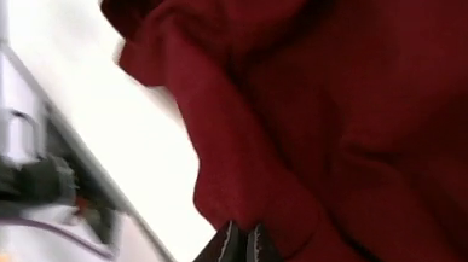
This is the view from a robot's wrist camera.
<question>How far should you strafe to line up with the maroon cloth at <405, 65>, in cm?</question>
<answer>6.9 centimeters to the right</answer>
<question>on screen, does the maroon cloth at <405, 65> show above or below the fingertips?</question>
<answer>above</answer>
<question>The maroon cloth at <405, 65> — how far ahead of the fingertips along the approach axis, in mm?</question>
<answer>92 millimeters</answer>
